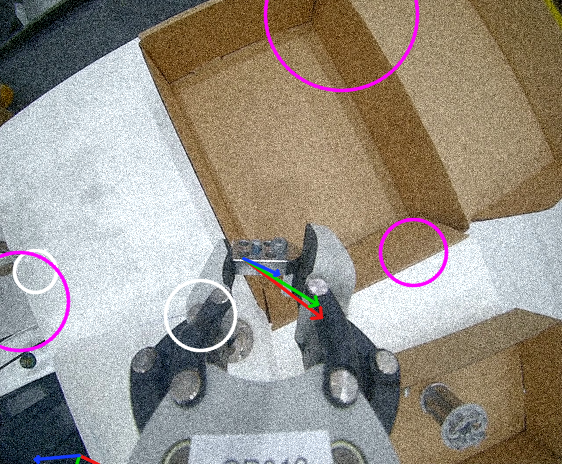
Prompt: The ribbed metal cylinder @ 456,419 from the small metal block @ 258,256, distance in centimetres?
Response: 29.6 cm

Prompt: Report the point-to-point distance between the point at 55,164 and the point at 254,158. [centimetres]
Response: 27.8 cm

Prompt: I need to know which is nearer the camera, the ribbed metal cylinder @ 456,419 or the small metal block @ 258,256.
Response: The small metal block

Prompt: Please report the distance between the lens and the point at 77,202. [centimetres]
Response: 27.2 cm

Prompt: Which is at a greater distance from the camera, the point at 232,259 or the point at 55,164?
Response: The point at 55,164

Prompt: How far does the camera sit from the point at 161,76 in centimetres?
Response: 23.2 cm

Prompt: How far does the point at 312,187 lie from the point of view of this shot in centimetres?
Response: 26.6 cm

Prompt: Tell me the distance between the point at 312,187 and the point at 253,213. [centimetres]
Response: 8.1 cm

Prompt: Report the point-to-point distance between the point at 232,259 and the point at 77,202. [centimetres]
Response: 29.7 cm

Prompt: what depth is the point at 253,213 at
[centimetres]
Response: 26.6 cm

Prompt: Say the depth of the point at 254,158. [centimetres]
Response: 26.6 cm

